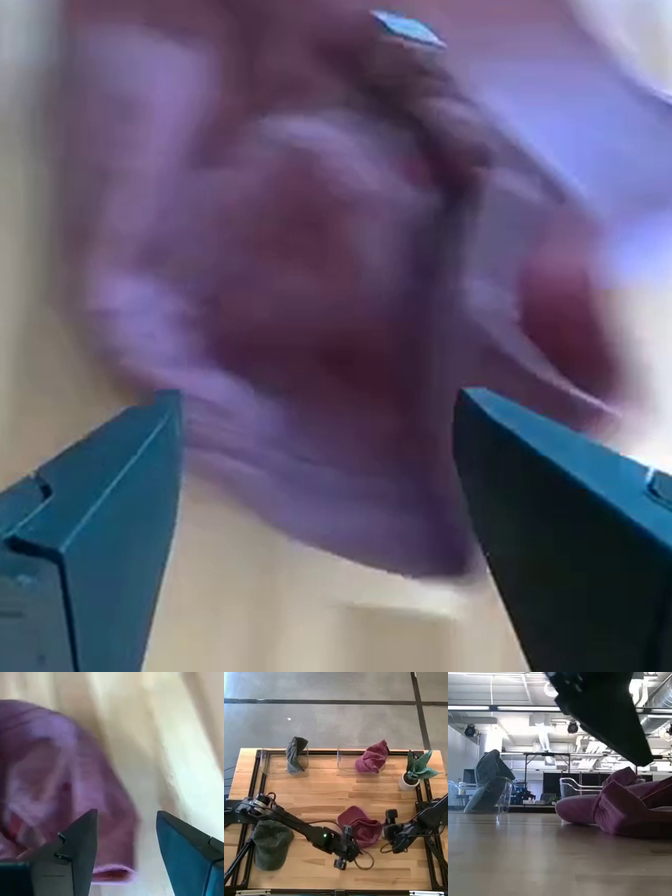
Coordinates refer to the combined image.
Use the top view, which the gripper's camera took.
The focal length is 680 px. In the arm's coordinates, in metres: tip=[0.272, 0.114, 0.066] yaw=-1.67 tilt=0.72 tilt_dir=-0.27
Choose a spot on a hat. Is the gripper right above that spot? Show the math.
Hat: at (358, 278)
Going straight down, the gripper lands at: (275, 464)
Error right in the image ≈ 0.021 m
Error up in the image ≈ 0.048 m
Image right, in the arm's axes = (cos(yaw), sin(yaw)) = (cos(-1.67), sin(-1.67)) = (-0.099, -0.995)
Image up, in the arm's axes = (-sin(yaw), cos(yaw)) = (0.995, -0.099)
Move = error right × image right + error up × image up = 0.021 × (-0.099, -0.995) + 0.048 × (0.995, -0.099) = (0.046, -0.026) m
Target = tip + move = (0.272, 0.114) + (0.046, -0.026) = (0.318, 0.088) m
Distance to move = √(0.046² + (-0.026)²) = 0.053 m
Lined up (within 0.02 m)? 0.053 ≥ 0.02, so no
